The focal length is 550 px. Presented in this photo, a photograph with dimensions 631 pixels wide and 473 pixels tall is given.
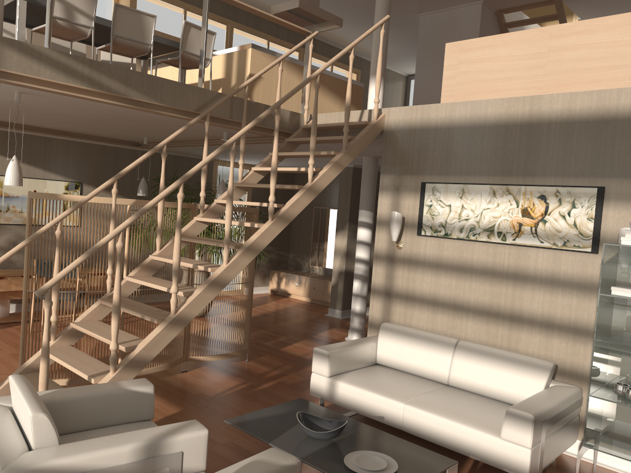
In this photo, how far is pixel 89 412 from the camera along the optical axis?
2966 mm

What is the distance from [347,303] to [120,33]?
5095mm

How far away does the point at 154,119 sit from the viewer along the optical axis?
5.70 metres

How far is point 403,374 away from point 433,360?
273mm

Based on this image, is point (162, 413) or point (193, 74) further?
point (193, 74)

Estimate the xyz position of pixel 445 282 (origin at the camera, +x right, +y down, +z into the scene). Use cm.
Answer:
(115, 41, 481)

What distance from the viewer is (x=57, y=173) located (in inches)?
295

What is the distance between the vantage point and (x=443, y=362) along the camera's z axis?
14.0 ft

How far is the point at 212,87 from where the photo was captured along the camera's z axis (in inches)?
282

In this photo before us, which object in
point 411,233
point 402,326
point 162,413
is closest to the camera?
point 162,413

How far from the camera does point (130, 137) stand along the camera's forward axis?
756 centimetres

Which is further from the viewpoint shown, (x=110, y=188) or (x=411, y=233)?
(x=110, y=188)

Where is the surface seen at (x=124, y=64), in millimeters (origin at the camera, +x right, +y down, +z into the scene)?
(-2385, -2147, 6835)

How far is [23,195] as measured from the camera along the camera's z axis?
23.6ft

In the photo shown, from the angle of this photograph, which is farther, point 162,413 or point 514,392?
point 162,413

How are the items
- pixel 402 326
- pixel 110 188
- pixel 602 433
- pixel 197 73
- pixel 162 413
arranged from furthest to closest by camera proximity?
pixel 110 188, pixel 197 73, pixel 402 326, pixel 162 413, pixel 602 433

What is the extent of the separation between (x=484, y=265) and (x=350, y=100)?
6.10 ft

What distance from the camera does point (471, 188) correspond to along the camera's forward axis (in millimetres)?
4641

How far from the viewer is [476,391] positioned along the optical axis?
406cm

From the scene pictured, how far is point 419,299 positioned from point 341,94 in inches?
157

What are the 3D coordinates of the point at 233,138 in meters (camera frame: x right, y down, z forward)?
(-0.60, -0.72, 3.99)

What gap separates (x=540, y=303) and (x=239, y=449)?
251cm

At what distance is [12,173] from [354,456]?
3644 millimetres
